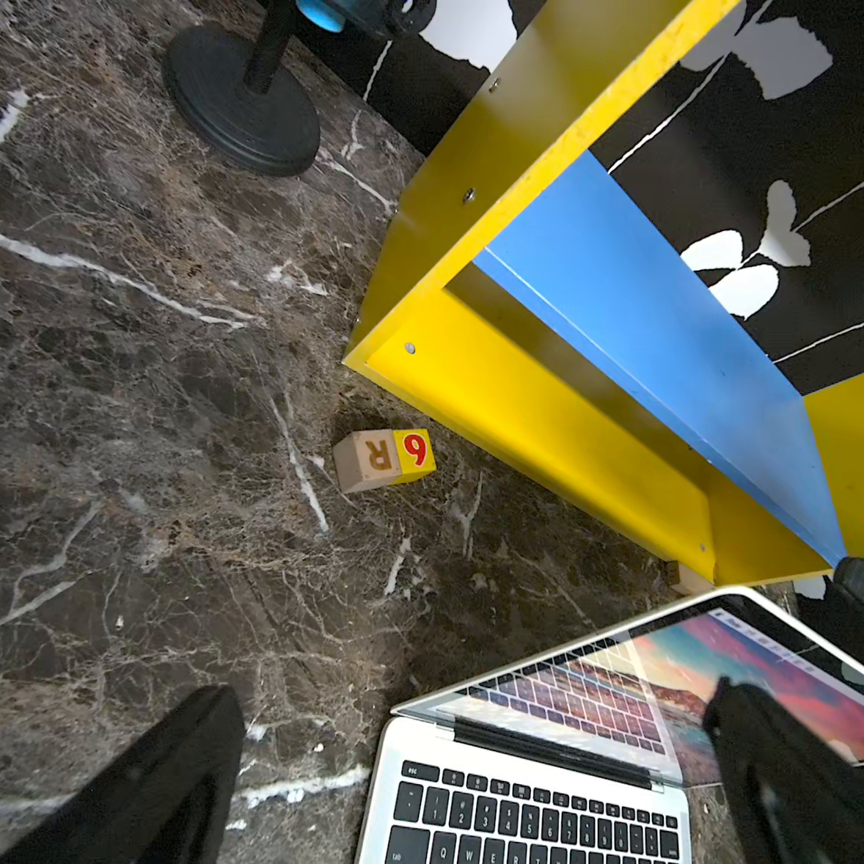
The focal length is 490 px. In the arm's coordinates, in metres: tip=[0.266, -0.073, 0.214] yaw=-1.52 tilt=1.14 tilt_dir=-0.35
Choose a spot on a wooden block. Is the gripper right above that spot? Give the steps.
Wooden block: pixel (367, 463)
Going straight down, the gripper lands at: (190, 721)
Offset right in the image ≈ 0.057 m
Offset up in the image ≈ 0.129 m
Image right, in the arm's axes = (cos(yaw), sin(yaw)) = (cos(-1.52), sin(-1.52)) = (0.051, -0.999)
Image up, in the arm's axes = (-sin(yaw), cos(yaw)) = (0.999, 0.051)
Move = offset right * image right + offset up * image up = 0.057 * (0.051, -0.999) + 0.129 * (0.999, 0.051) = (0.132, -0.050) m
New position = tip + move = (0.266, -0.073) + (0.132, -0.050) = (0.398, -0.123) m
Distance to move = sqrt(0.132^2 + (-0.050)^2) = 0.141 m
Lined up (within 0.02 m)? 0.141 >= 0.02, so no
